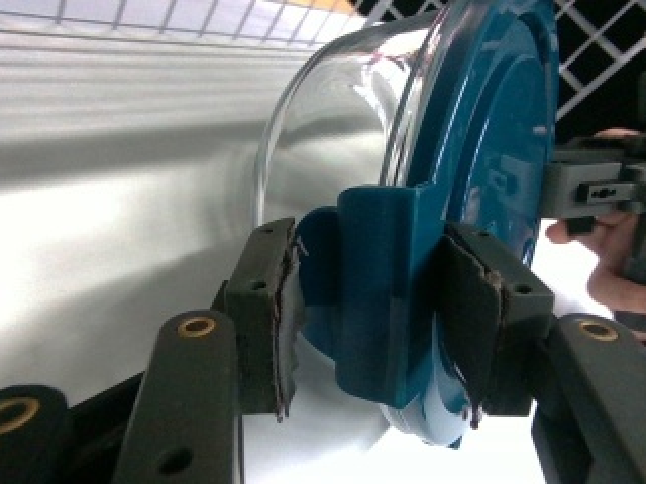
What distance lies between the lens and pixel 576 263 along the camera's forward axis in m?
0.422

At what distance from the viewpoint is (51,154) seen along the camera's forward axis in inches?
6.01

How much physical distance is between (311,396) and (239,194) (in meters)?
0.091

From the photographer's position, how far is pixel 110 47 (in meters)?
0.202

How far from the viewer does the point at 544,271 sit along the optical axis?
37.2 cm

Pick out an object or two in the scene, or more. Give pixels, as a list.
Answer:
- glass bowl [336,111]

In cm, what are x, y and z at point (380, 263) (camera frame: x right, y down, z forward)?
(1.2, 0.4, 9.2)

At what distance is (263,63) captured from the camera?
27.2 centimetres

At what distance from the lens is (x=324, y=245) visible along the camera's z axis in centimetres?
10.4

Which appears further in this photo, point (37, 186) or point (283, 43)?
point (283, 43)

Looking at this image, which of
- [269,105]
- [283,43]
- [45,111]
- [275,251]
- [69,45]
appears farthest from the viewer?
[283,43]

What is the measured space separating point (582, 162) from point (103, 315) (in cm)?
21.6

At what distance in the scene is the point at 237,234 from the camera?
0.180m

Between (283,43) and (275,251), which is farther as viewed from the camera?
(283,43)

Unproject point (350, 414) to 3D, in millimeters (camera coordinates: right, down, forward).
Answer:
(11, 70, 178)

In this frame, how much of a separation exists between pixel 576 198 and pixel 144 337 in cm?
19.0

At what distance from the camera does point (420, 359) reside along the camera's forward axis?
100 millimetres

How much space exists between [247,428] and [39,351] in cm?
7.0
